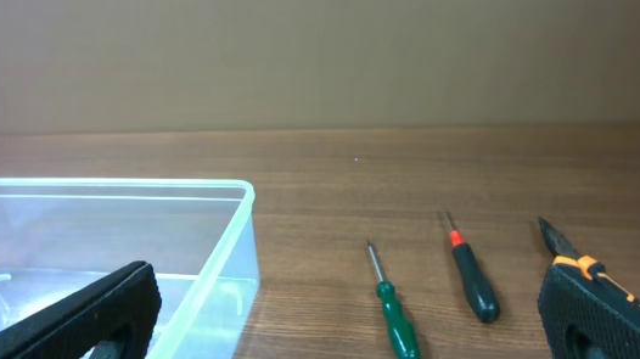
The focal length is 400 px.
[request] Is the green screwdriver at (398, 324) on the left or right of the gripper as seen in the photo? Reply in plain English.
[reply] That's right.
[request] if the hand moves 7.1 centimetres straight ahead, does it still fall short of the green screwdriver at (398, 324)
[reply] Yep.
[request] Measure how far the container at (57, 230) is from the gripper's fingertips. Reply in plain English.
[reply] About 37.0 centimetres straight-line.
